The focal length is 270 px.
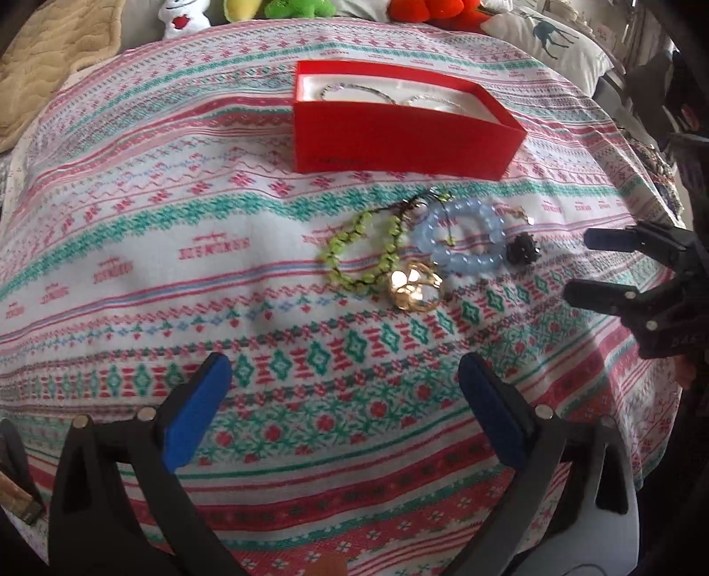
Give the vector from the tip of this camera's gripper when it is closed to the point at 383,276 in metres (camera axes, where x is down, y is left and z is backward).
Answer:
(-0.037, -0.022, -0.017)

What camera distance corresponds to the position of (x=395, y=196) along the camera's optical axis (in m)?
0.18

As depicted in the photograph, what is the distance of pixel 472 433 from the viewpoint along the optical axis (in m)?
0.10

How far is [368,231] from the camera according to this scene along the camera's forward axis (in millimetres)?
160

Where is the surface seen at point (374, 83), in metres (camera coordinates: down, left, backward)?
(-0.170, -0.027, -0.190)

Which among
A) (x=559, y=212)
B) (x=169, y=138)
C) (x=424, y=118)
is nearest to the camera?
(x=424, y=118)

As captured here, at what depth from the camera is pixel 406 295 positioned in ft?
0.47

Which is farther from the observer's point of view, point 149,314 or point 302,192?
point 302,192

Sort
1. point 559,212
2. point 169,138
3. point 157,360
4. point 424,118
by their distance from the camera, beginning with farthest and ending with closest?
point 559,212 > point 169,138 > point 424,118 > point 157,360

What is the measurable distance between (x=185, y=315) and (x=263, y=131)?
0.548 ft

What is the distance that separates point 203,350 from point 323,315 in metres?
0.06

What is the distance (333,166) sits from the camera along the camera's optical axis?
181mm

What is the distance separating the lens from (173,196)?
14.3cm

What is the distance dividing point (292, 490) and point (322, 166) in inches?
7.52

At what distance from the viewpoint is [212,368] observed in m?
0.09

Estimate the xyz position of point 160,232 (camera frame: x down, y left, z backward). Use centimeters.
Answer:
(-2.7, 10.5, -13.0)

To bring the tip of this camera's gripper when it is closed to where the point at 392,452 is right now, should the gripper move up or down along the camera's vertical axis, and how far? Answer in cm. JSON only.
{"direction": "down", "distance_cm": 3.7}

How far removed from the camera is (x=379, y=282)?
0.14m

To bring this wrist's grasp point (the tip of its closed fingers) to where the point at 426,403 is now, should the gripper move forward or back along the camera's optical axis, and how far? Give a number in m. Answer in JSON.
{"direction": "back", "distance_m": 0.022}

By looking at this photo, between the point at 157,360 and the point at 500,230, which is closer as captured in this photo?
the point at 157,360

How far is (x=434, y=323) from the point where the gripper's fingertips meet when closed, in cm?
4.9

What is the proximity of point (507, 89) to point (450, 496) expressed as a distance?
55.2 cm

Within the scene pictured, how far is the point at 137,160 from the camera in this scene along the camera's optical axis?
15.7cm

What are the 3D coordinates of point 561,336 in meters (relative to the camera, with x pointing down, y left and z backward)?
(0.036, -0.138, -0.129)

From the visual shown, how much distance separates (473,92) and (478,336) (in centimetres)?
23.4

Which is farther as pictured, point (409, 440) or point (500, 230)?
point (500, 230)

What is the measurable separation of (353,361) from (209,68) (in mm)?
401
